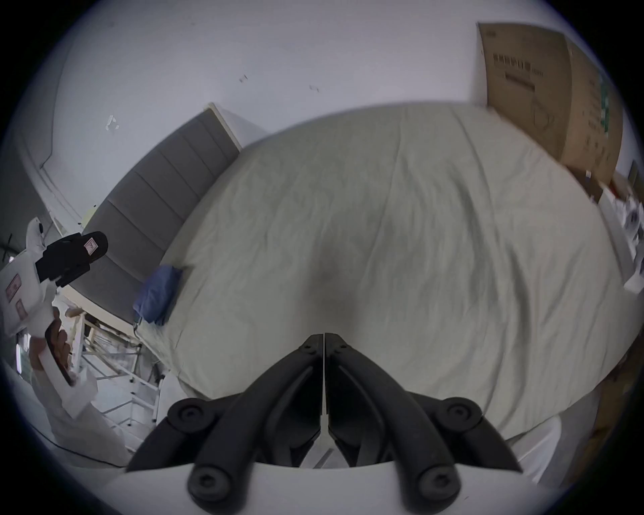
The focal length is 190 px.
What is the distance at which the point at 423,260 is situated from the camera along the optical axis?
261 mm

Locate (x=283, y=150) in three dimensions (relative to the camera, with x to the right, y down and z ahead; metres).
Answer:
(-0.157, -0.440, 0.692)

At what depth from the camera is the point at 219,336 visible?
0.305 meters

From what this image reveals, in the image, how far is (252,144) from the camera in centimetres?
99.4

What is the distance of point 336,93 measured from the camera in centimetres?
72.7

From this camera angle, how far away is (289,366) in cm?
6.9

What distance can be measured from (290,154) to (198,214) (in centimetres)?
43.7

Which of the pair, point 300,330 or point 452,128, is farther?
point 452,128

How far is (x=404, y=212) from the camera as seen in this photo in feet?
1.048

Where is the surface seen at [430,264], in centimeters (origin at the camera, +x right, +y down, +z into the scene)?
(16.1, 1.0, 25.3)

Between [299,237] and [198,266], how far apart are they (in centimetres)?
31.0

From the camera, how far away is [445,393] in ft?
0.514

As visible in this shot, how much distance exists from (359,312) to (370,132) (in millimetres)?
594

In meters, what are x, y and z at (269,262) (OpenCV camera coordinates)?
(-0.102, 0.009, 0.362)

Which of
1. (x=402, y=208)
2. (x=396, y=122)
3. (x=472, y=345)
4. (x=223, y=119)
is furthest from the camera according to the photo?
(x=223, y=119)

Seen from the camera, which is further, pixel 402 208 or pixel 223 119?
pixel 223 119

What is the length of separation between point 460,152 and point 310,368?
1.848 feet

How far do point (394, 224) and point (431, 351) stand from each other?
8.30 inches

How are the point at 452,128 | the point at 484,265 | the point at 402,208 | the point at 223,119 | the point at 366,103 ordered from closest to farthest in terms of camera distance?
the point at 484,265, the point at 402,208, the point at 452,128, the point at 366,103, the point at 223,119

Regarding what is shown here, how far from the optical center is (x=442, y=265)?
24.4cm

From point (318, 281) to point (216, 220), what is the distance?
17.50 inches

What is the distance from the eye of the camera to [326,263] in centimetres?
31.7
